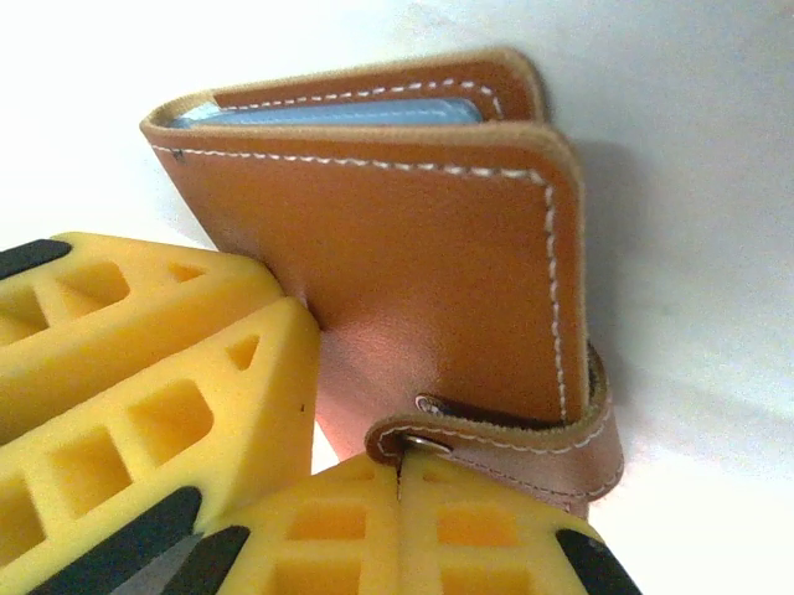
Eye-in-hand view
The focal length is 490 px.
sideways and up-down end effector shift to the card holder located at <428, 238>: 0.3 cm to the right; 5.2 cm up
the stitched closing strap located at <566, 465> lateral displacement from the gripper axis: 2.3 cm to the right
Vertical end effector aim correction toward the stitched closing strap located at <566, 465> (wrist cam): Up
